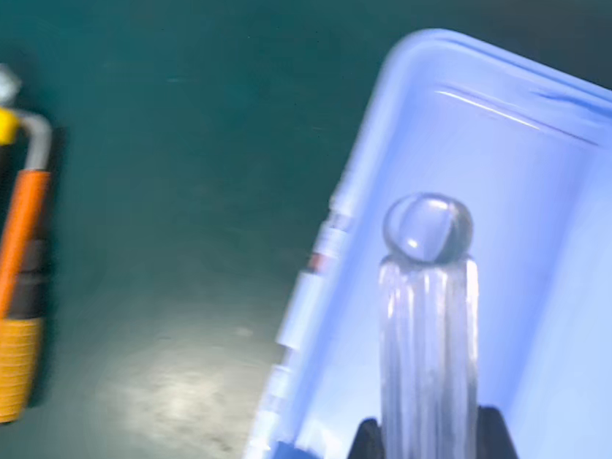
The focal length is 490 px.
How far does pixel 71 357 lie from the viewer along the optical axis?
1.126 feet

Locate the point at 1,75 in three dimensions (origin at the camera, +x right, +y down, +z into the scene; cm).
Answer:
(-17.9, -9.0, 33.8)

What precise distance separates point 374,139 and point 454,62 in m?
0.055

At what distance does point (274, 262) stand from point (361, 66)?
4.81 inches

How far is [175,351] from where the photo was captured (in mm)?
326

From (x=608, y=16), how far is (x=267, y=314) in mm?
262

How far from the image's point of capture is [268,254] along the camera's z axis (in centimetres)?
30.9

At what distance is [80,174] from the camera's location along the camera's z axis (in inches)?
13.32

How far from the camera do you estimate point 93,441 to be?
0.341 metres

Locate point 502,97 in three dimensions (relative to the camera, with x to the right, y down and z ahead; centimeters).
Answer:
(10.7, -6.7, 24.7)

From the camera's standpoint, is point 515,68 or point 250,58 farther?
point 250,58

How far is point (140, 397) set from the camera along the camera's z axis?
0.333m

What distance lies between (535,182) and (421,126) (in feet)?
0.240

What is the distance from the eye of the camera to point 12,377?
0.334m

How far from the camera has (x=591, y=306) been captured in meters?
0.192

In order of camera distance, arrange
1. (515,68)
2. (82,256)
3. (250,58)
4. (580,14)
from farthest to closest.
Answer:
1. (82,256)
2. (250,58)
3. (580,14)
4. (515,68)

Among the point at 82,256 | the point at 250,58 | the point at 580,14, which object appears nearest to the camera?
the point at 580,14

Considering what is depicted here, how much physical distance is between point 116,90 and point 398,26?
0.179 metres

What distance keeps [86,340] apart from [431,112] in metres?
0.244

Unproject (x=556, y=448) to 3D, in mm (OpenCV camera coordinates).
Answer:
(107, 87, 201)

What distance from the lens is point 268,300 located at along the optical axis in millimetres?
310

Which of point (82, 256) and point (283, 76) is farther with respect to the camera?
point (82, 256)
